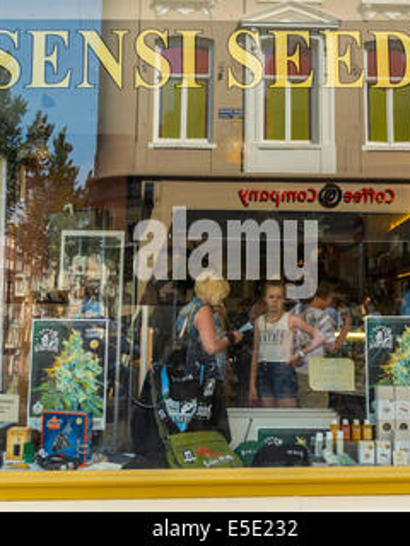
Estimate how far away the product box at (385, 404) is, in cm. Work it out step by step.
Opposite edges: (384, 385), (384, 421)
Real span ≈ 23.1 cm
Span in pixels = 421 − 385 = 36 px
Focal length ≈ 520 px
Depth = focal length × real span / span in pixels = 520 × 23.1 / 36 = 333.7 cm
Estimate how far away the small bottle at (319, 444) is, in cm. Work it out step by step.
Opposite edges: (318, 430), (318, 458)
Real span ≈ 15.9 cm
Span in pixels = 458 − 430 = 28 px
Depth = focal length × real span / span in pixels = 520 × 15.9 / 28 = 295.3 cm
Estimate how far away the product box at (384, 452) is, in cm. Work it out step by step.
Opposite edges: (383, 440), (383, 465)
Real span ≈ 13.7 cm
Span in pixels = 465 − 440 = 25 px
Depth = focal length × real span / span in pixels = 520 × 13.7 / 25 = 285.0 cm
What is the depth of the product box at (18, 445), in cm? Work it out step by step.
Opposite edges: (19, 425), (19, 461)
Real span ≈ 19.8 cm
Span in pixels = 461 − 425 = 36 px
Depth = focal length × real span / span in pixels = 520 × 19.8 / 36 = 286.0 cm
